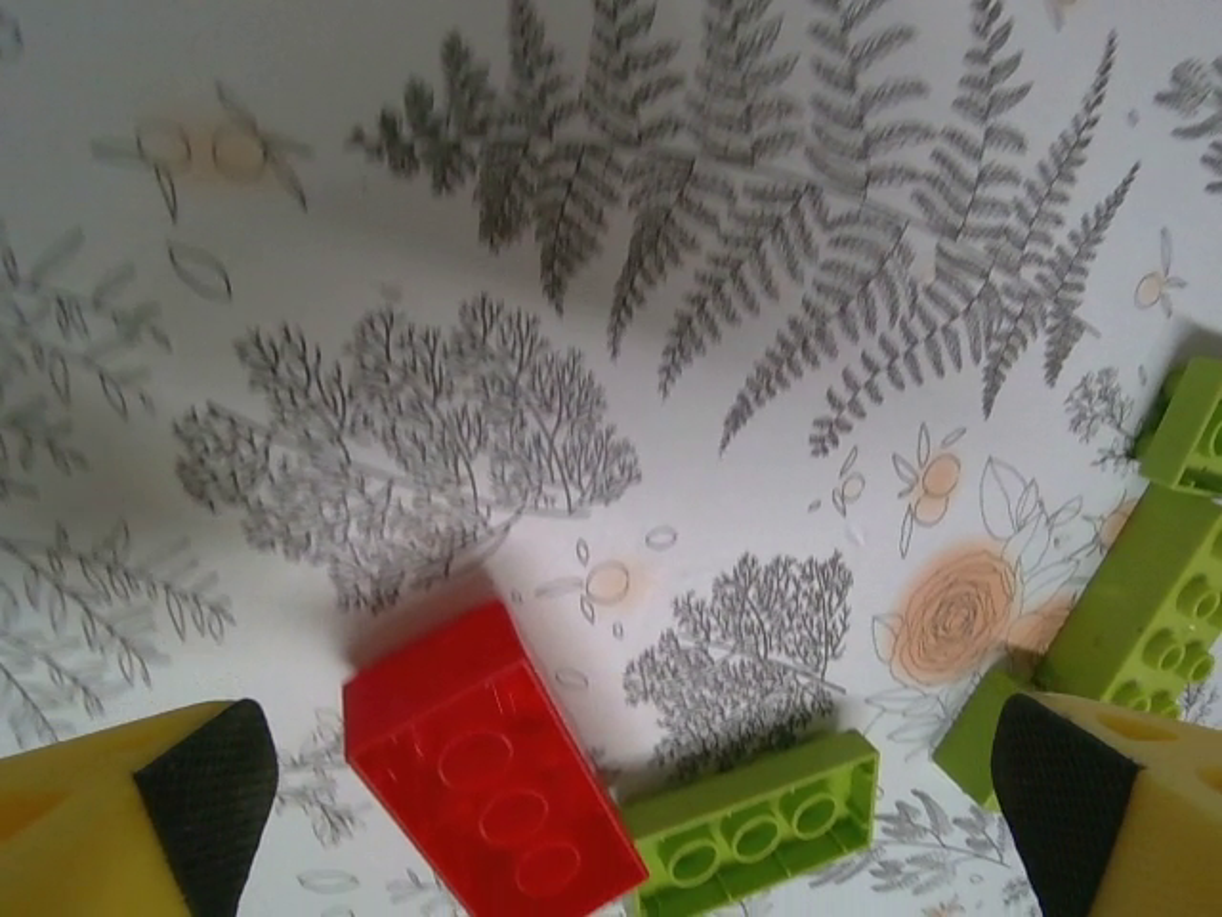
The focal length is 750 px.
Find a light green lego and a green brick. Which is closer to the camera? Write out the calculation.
Light green lego: at (718, 839), depth ≈ 17.3 cm
Green brick: at (965, 749), depth ≈ 20.0 cm
Compare the depths: 17.3 < 20.0
Closer: light green lego
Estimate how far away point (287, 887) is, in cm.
14.6
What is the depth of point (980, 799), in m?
0.20
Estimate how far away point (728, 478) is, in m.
0.15
